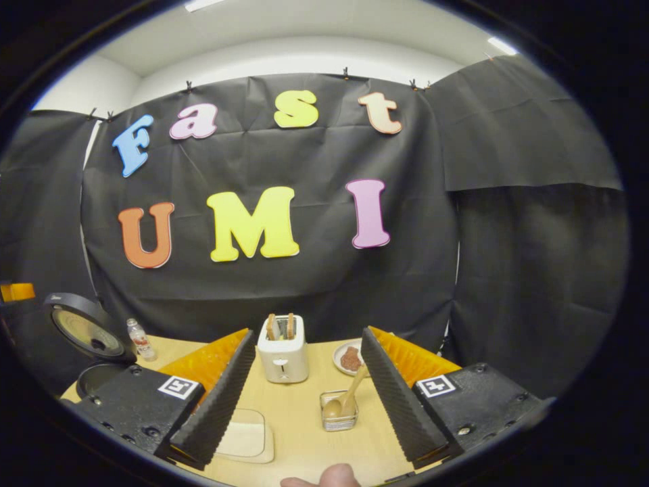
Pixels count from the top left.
> Q: distance between the small bottle seen at [142, 339] and pixel [455, 241], in centimeters? Use a full sentence.
The real-world distance between the small bottle seen at [142, 339] and pixel [455, 241] is approximately 135.5 cm.
> For the small plate seen at [337, 362] and the toaster seen at [282, 351], whose distance to the camera is larger? Use a full sentence.
In terms of distance to the camera, between the small plate seen at [337, 362] and the toaster seen at [282, 351] the larger belongs to the small plate.
> The small bottle seen at [142, 339] — depth, in centimeters? Use a full sentence.
The small bottle seen at [142, 339] sits 44.4 cm from the camera.
> what depth is pixel [143, 162] at
(in centimeters) Tell me briefly.
The camera depth at pixel [143, 162] is 63.7 cm.
> Estimate the camera's range to pixel [172, 218]. (in centimeters) Tell me briefly.
Looking through the camera, pixel [172, 218] is about 71.6 cm away.
> Estimate the distance from the camera to pixel [316, 176]. (in centimeters) Tell me briefly.
Pixel [316, 176] is at a depth of 85.1 cm.
